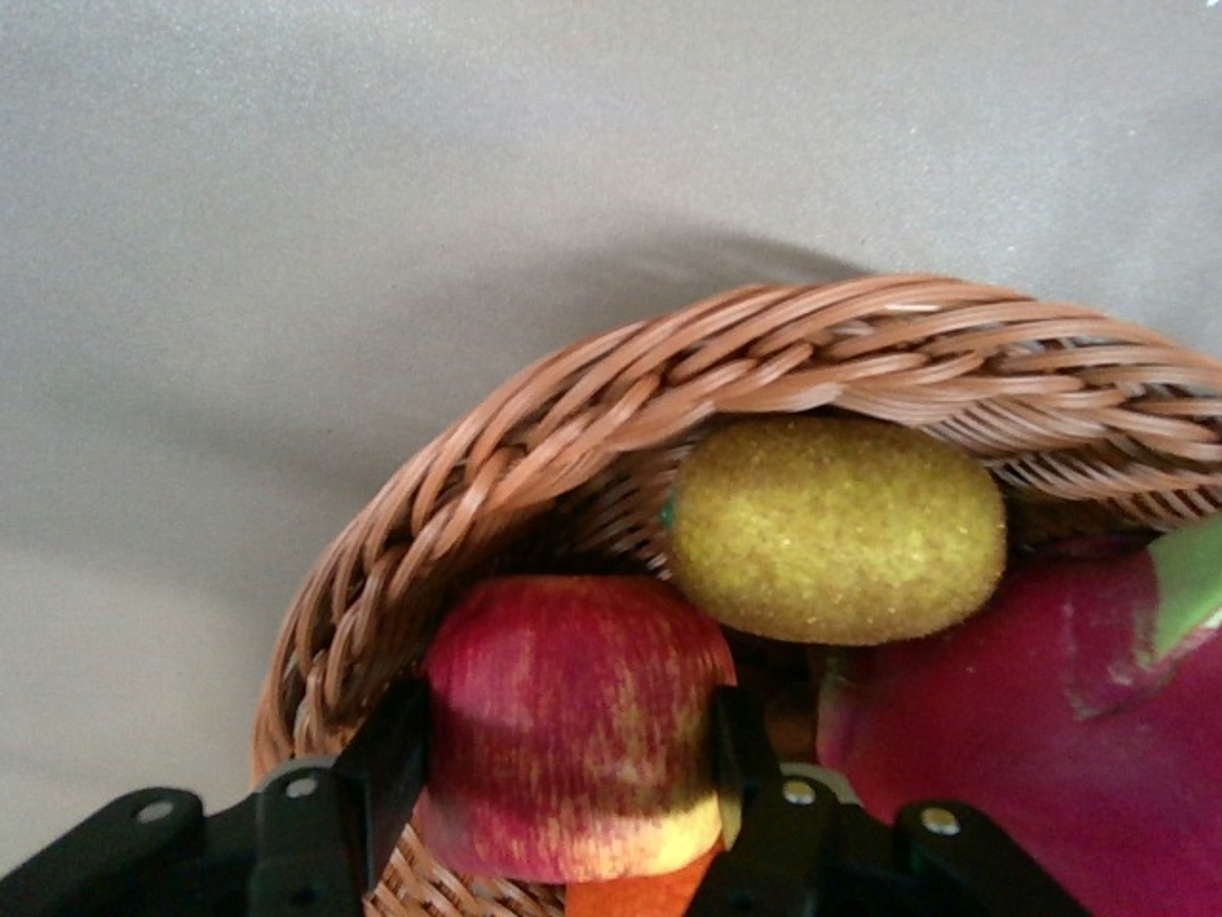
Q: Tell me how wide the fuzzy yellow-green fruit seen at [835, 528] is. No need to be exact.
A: 0.04 m.
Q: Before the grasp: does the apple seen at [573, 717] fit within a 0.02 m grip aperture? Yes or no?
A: No.
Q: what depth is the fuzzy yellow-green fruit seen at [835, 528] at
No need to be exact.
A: 0.13 m.
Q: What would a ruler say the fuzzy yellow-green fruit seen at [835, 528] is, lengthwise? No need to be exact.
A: 0.06 m.
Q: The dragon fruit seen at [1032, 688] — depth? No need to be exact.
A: 0.13 m.
